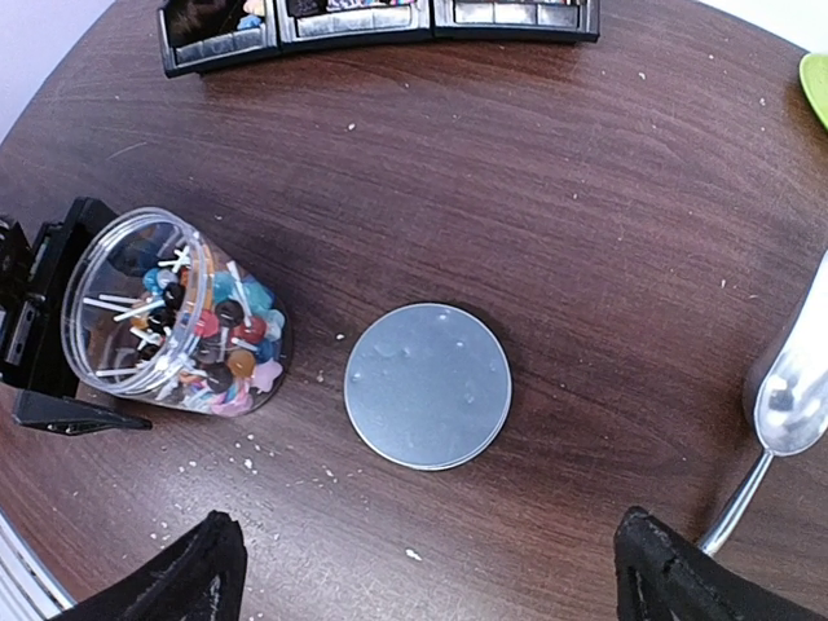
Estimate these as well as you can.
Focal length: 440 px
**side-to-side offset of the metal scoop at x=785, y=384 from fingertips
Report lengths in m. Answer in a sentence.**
Measured left/right from the fingertips, the metal scoop at x=785, y=384 sits 0.178 m to the right.

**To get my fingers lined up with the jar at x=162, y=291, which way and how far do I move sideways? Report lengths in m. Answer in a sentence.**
Centering the tool tip on the jar at x=162, y=291 calls for a sideways translation of 0.130 m to the left.

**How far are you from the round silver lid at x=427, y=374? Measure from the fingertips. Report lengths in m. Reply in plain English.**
Straight-line range from the fingertips to the round silver lid at x=427, y=374: 0.126 m.

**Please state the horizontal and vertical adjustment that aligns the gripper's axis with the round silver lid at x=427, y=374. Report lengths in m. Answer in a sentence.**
Aligning the claw with the round silver lid at x=427, y=374 in the gripper's own frame takes 0.002 m to the right and 0.030 m down.

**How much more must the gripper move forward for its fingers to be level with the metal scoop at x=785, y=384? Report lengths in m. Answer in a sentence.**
Depth-wise, along the approach, the metal scoop at x=785, y=384 lies in front of the fingers by 0.070 m.

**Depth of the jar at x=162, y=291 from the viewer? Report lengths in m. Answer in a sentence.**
From where the picture was taken, the jar at x=162, y=291 is about 0.193 m away.

